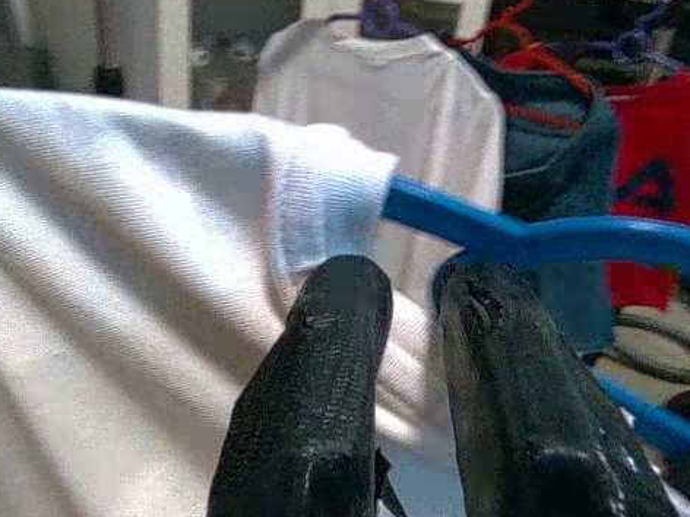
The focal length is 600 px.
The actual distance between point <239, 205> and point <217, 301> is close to 2.1 cm.
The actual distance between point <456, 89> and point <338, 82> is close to 16.4 cm.
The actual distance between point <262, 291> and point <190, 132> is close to 3.7 cm.
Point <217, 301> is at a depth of 11.6 cm.
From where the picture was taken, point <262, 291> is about 11.5 cm away.
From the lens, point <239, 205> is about 12.2 cm away.
